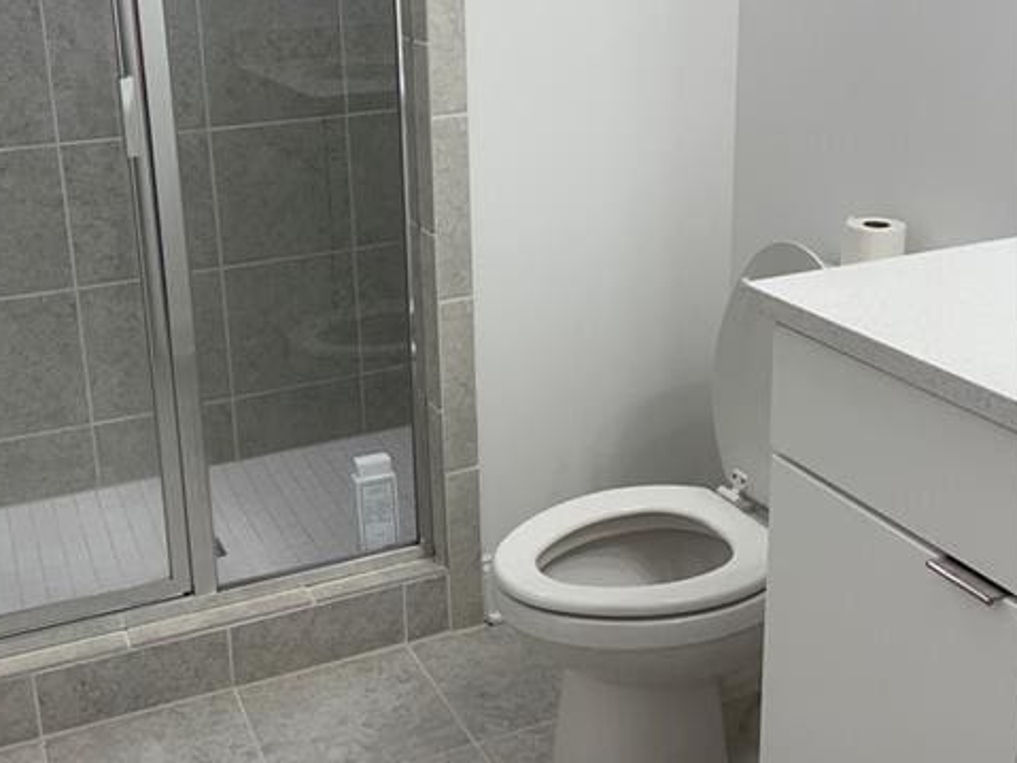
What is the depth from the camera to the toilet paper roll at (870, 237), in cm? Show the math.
Edges: (841, 240), (907, 240)
Real size parallel to the image plane ≈ 9.9 cm
Size in pixels = 907 − 841 = 66 px
Focal length ≈ 1240 px
Depth = focal length × real size ÷ size in pixels = 1240 × 9.9 ÷ 66 = 186.0 cm
